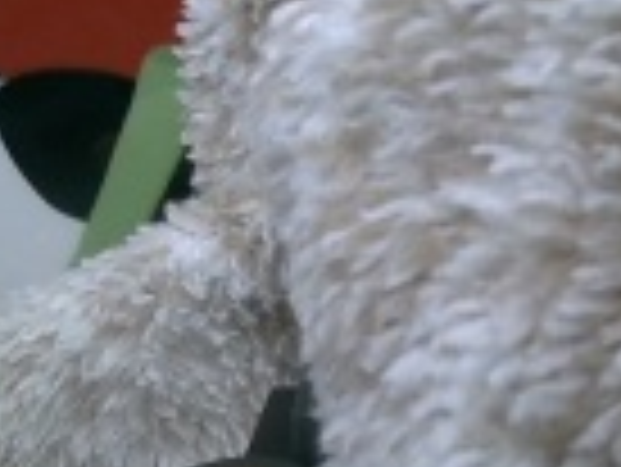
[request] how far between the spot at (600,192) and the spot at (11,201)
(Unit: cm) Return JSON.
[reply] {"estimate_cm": 10.6}
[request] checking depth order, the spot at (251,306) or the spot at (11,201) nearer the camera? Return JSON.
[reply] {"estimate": "spot at (251,306)"}
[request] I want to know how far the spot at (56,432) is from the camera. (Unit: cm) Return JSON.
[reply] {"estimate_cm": 10.7}
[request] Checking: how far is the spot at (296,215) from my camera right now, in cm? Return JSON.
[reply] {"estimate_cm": 7.9}
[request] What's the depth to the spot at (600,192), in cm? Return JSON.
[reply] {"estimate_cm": 6.7}
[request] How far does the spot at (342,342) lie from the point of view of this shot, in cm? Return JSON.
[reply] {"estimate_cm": 7.5}
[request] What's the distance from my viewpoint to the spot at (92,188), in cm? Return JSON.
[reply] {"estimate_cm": 14.7}
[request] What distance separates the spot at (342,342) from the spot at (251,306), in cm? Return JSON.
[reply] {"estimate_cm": 2.9}
